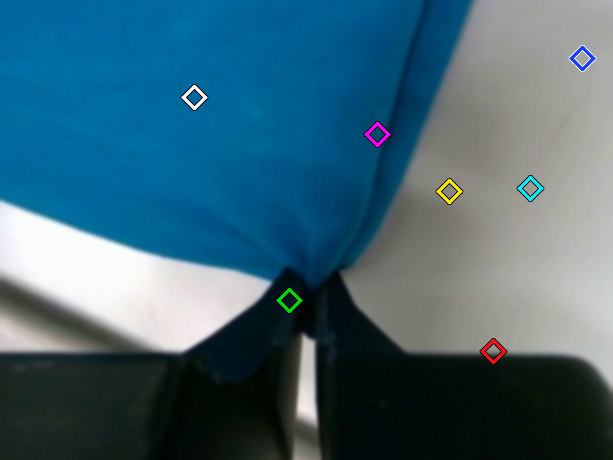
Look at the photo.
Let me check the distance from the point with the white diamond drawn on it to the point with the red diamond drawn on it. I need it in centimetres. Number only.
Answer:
12.4
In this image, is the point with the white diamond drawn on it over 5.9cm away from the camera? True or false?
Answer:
true
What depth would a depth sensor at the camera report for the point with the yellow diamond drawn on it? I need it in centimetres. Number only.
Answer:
11.9
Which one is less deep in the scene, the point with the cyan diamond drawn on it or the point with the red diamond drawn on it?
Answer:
point with the cyan diamond drawn on it
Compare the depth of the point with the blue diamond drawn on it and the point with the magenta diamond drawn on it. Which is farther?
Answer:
point with the magenta diamond drawn on it
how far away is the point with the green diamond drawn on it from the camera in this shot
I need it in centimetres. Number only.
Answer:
11.2
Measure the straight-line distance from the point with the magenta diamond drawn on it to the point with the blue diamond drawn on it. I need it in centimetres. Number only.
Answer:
4.8
